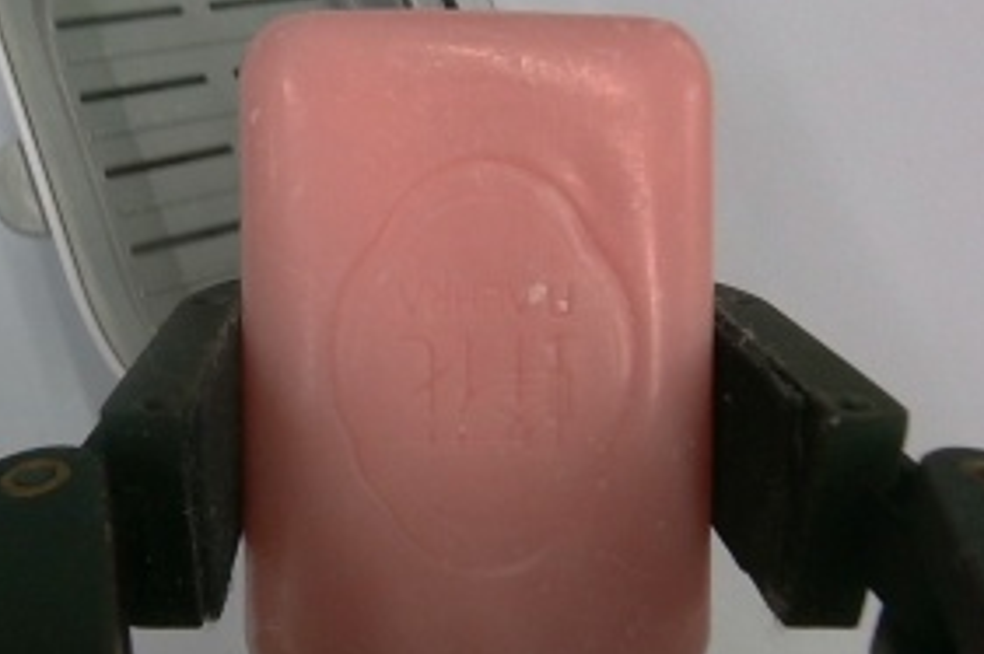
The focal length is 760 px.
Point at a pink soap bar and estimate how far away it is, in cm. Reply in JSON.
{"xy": [474, 148], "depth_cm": 7.8}
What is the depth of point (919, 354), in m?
0.21
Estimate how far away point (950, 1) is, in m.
0.24
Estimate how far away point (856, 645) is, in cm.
19.1
